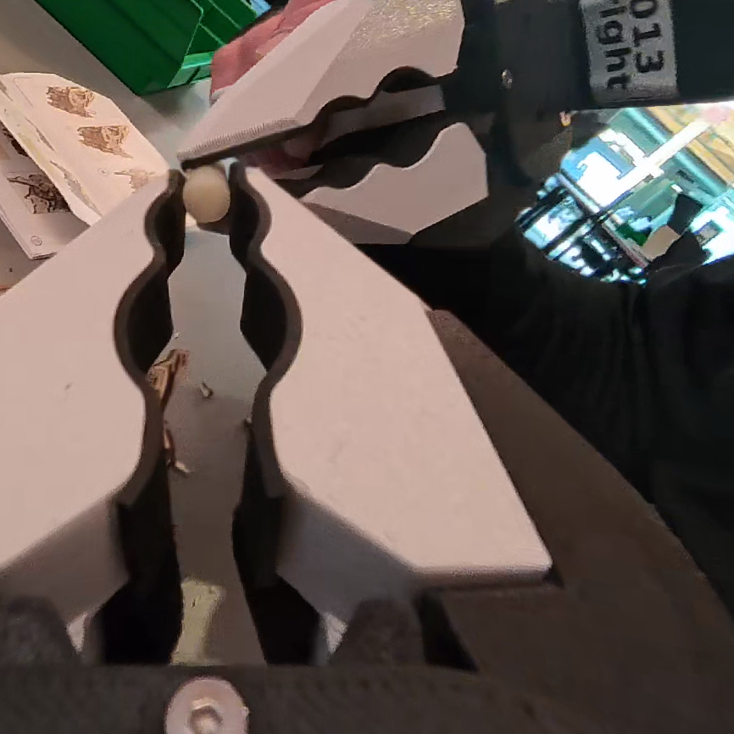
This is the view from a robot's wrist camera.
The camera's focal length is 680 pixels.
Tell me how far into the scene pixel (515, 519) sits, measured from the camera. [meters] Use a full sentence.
From where the picture was taken, pixel (515, 519) is about 0.076 m away.
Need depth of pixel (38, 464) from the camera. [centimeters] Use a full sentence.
From the viewpoint of this photo, pixel (38, 464) is 7.0 cm away.
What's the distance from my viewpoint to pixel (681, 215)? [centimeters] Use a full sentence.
Pixel (681, 215) has a depth from the camera of 501.9 cm.
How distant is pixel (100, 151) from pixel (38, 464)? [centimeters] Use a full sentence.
A straight line from pixel (38, 464) to pixel (100, 151) would be 42.5 cm long.
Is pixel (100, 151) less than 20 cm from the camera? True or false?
False.
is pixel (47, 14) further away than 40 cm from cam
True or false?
True.
